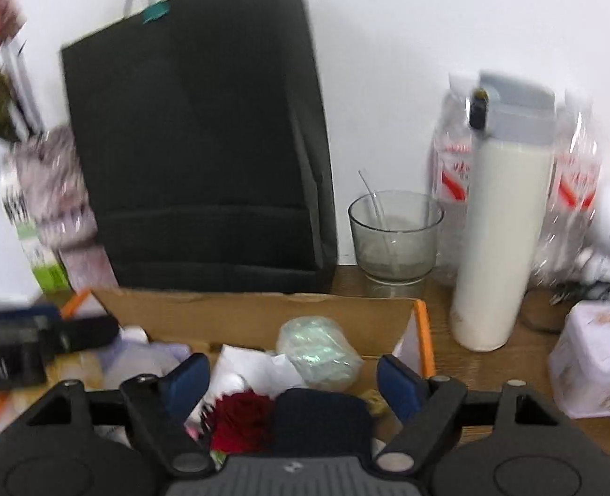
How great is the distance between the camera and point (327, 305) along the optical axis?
0.265 meters

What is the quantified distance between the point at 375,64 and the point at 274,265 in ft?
0.723

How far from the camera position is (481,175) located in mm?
215

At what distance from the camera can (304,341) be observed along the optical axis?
0.242m

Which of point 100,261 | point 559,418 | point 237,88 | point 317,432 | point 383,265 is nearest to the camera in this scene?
point 559,418

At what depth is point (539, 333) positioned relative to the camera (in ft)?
0.923

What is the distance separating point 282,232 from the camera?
0.973 feet

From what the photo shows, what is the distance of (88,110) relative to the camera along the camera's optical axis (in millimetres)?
278

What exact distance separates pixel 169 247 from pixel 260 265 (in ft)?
0.332

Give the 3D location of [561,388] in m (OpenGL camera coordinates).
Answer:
(0.215, -0.110, -0.212)

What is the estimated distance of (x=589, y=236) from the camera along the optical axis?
302 mm

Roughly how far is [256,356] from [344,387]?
91 millimetres

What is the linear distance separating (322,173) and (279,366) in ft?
0.581

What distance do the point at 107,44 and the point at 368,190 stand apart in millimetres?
311

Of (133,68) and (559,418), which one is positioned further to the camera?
(133,68)

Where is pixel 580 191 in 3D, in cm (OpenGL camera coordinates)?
(27.5, 6.3, -26.4)

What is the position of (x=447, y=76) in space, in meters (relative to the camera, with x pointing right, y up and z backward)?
(0.141, 0.173, -0.296)

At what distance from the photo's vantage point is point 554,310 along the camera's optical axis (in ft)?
0.985

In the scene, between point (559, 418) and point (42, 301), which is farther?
point (42, 301)

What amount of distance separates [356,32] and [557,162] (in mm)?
233

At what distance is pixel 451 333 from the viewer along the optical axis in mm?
299

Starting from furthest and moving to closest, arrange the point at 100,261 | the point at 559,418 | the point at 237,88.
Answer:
the point at 100,261 > the point at 237,88 > the point at 559,418

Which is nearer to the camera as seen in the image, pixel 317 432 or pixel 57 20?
pixel 317 432
